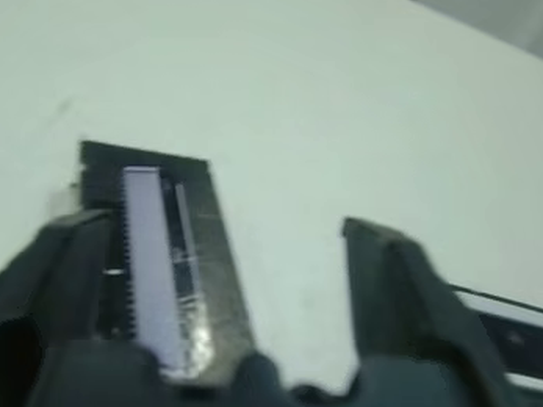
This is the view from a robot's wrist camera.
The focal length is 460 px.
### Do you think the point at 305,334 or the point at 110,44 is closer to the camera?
The point at 305,334.

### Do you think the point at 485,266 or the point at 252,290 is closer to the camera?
The point at 252,290.

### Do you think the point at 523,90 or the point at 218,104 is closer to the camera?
The point at 218,104.

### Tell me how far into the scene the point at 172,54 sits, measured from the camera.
I'd say 12.0 inches.

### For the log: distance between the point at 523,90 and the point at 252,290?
The distance is about 19.6 inches.

